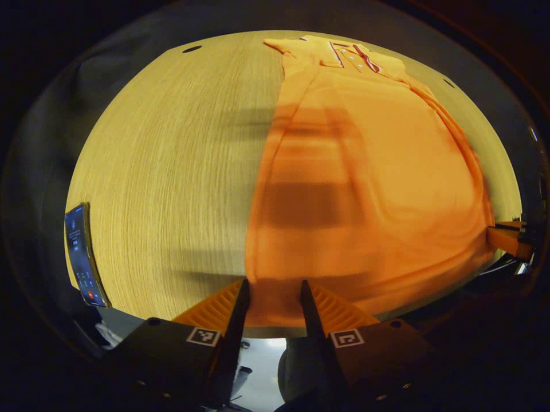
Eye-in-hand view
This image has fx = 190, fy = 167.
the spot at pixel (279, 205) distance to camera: 156 mm.
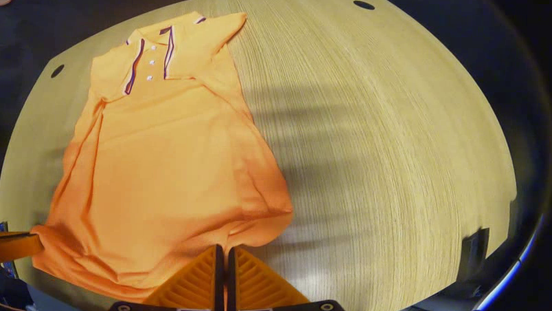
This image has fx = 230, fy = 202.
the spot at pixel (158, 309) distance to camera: 58 mm.
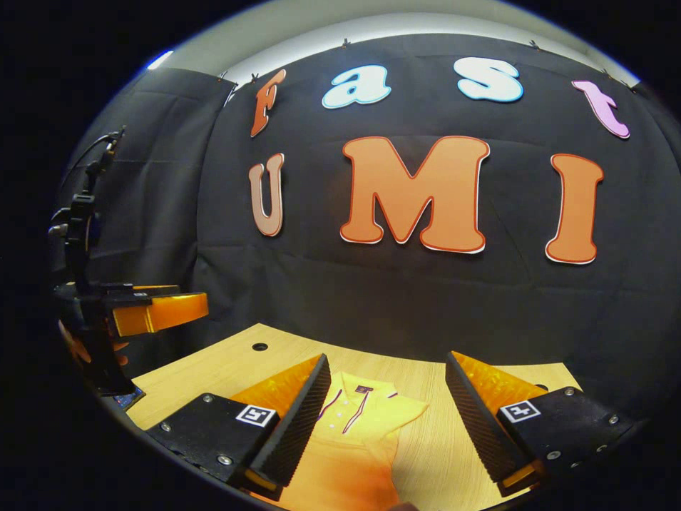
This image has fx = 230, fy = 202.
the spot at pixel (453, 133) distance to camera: 416 mm.
